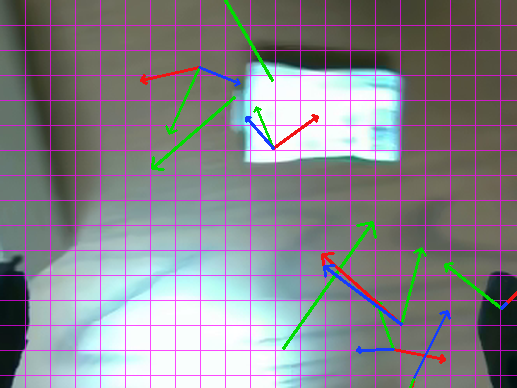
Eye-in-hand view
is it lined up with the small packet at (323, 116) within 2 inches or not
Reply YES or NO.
NO
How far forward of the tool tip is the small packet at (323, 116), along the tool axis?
7.7 inches
